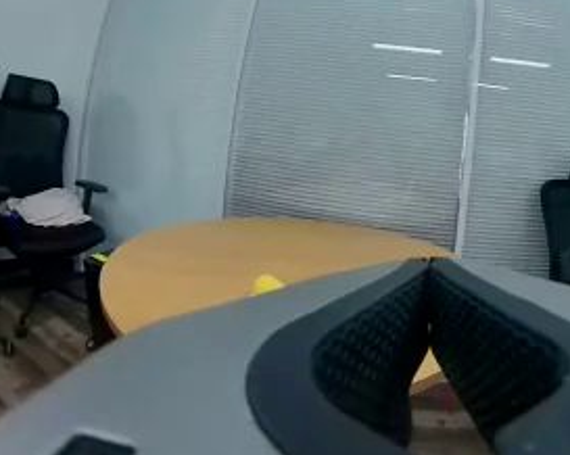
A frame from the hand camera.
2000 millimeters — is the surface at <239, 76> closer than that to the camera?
Yes
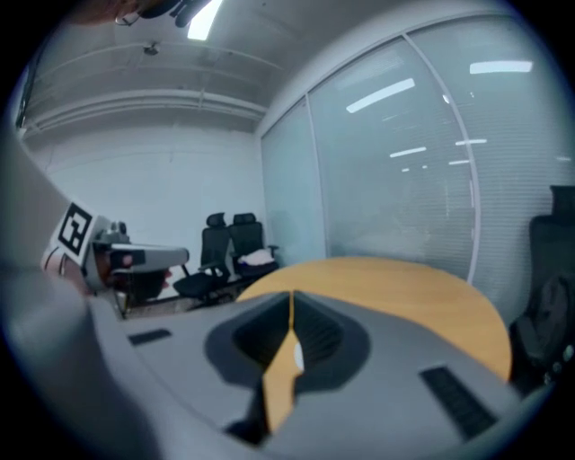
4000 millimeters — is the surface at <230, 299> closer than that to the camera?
Yes
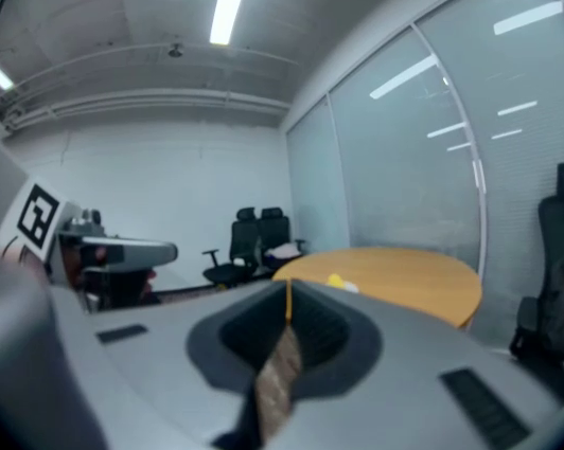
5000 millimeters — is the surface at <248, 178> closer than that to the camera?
Yes
